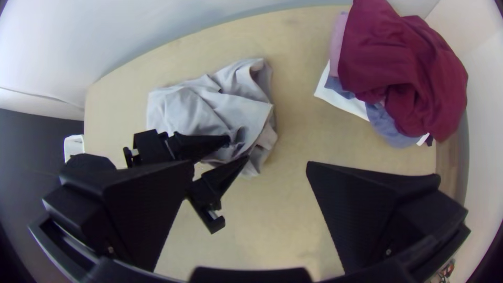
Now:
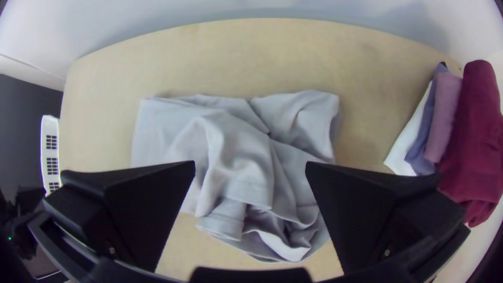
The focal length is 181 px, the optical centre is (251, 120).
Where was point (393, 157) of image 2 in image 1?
[319, 88]
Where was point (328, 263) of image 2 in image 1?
[295, 188]
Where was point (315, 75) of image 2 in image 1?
[252, 50]
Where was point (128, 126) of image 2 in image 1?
[143, 114]
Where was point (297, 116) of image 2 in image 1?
[235, 74]
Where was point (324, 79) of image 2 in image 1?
[258, 51]
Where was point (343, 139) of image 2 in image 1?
[277, 85]
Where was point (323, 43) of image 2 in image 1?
[256, 29]
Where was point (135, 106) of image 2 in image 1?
[146, 100]
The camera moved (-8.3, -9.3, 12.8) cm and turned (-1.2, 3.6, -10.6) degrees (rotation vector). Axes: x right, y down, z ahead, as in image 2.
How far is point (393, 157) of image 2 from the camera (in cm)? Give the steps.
In image 1: (319, 88)
Lens distortion: too large to triangulate
Estimated depth ~ 19.0 cm
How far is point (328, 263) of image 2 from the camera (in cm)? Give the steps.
In image 1: (295, 188)
Lens distortion: too large to triangulate
Estimated depth ~ 19.7 cm
